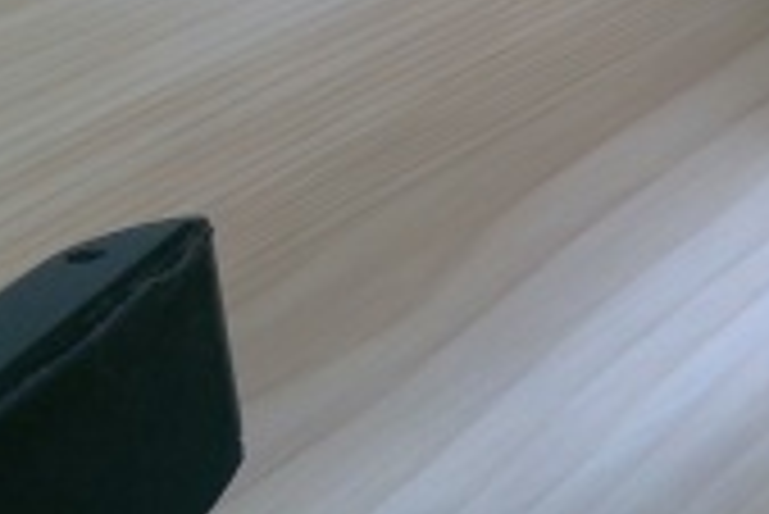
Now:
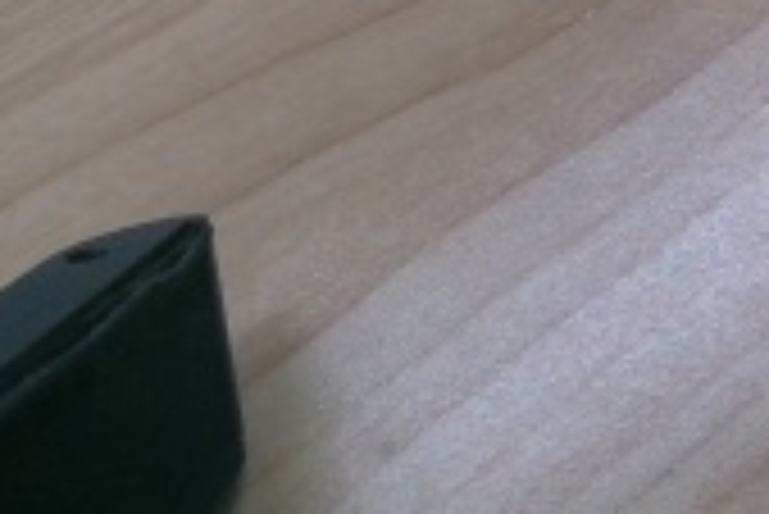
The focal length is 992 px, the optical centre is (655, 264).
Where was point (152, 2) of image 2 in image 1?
out of view
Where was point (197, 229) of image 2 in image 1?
on the gripper
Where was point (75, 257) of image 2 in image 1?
on the gripper
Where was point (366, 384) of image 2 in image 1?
out of view
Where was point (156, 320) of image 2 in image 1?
on the gripper
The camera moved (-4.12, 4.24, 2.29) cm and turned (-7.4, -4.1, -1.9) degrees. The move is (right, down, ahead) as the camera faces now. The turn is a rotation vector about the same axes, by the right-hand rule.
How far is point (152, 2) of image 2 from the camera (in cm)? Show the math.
In image 1: out of view, so can't triangulate
Depth ≈ 11.5 cm
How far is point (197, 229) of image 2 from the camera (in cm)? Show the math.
In image 1: it moves with the camera, so can't triangulate
Depth ≈ 8.1 cm
